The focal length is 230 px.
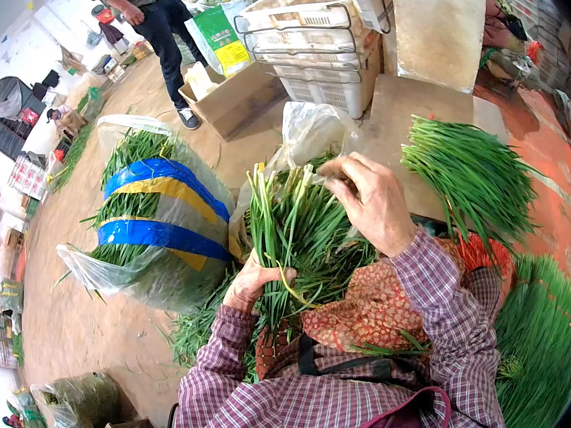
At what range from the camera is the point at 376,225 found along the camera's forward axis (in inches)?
9.12

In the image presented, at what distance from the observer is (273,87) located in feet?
3.559

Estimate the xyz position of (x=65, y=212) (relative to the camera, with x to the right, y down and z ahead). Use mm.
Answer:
(-2426, -15, 1721)

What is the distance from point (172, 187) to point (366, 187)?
472 millimetres

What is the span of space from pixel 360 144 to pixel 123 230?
61.1 cm

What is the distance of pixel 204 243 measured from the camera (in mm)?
675

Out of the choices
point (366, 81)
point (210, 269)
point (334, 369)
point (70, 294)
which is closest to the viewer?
point (334, 369)

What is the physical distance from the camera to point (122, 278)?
0.431 meters

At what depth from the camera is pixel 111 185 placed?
551 millimetres

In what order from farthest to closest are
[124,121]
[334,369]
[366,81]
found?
[366,81], [124,121], [334,369]

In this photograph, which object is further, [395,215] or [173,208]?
[173,208]

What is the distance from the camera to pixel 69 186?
2038 millimetres

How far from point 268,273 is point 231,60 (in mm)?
1151

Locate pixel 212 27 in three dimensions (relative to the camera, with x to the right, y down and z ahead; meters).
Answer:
(-0.350, -0.955, 0.861)

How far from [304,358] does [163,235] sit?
0.427 metres

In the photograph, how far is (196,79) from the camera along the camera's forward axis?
0.971 m

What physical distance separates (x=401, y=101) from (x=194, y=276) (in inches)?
30.28

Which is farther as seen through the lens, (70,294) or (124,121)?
(70,294)

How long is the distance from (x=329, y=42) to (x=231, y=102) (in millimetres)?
581

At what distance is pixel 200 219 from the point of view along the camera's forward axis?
63.1cm

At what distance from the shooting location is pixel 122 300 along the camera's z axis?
1.053m

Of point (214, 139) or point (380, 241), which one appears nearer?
point (380, 241)

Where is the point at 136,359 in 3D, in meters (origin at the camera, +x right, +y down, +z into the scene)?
(-0.768, 0.781, 0.866)
